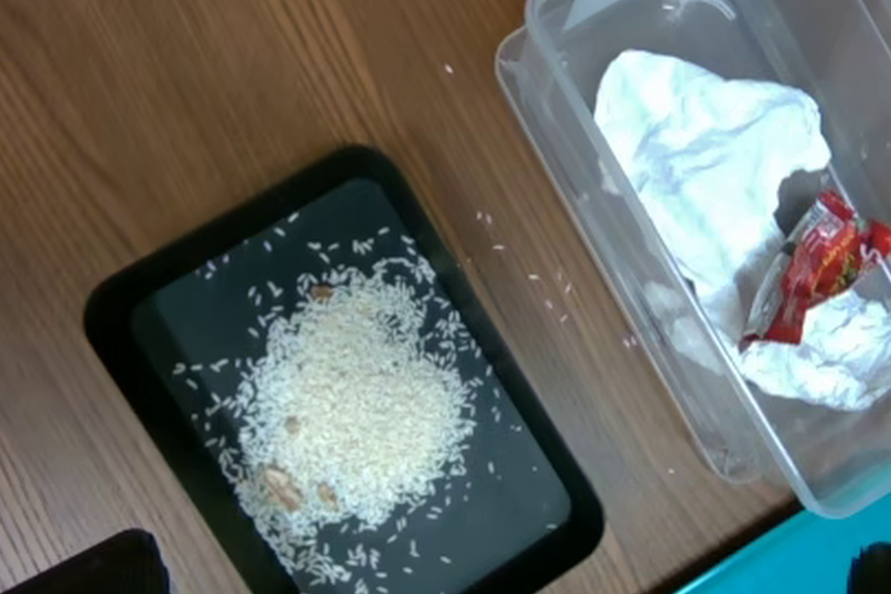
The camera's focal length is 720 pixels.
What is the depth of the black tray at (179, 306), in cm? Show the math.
Real span ≈ 19.9 cm
Edges: (203, 514), (492, 328)
Apparent span = √((492 − 203)² + (514 − 328)²) = 344 px
Distance = focal length × real span / apparent span = 720 × 19.9 / 344 = 41.7 cm
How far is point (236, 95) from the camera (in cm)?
41.9
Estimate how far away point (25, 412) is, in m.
0.395
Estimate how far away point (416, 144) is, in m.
0.437
